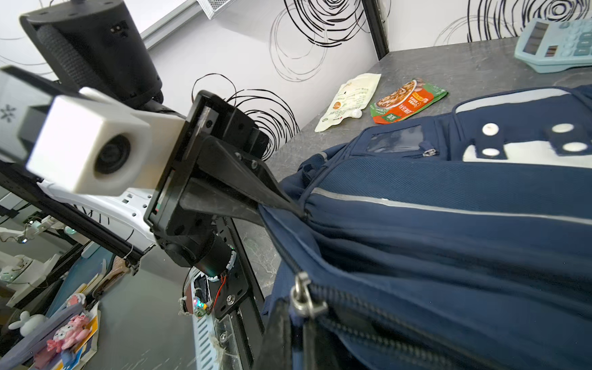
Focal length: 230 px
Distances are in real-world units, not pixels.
Operator: How distant is the spot at pixel (297, 250) from the spot at pixel (36, 113)?
Robot: 11.3 centimeters.
Operator: What distance separates the spot at pixel (176, 17) from the camera?
Robot: 52.3 centimeters.
Operator: Range to the spot at pixel (36, 113)?
Robot: 8.0 centimeters.
Operator: Determine the distance from the spot at pixel (193, 339) to the spot at pixel (410, 45).
Robot: 93.0 centimeters.
Operator: distance camera the spot at pixel (410, 45)
Robot: 72.8 centimeters.
Operator: Looking at this photo, what's the depth of the spot at pixel (297, 250)?
Robot: 11.3 centimeters.
Operator: Depth check: which is nearer the camera, the spot at pixel (193, 339) or the spot at pixel (197, 165)?
Robot: The spot at pixel (197, 165).
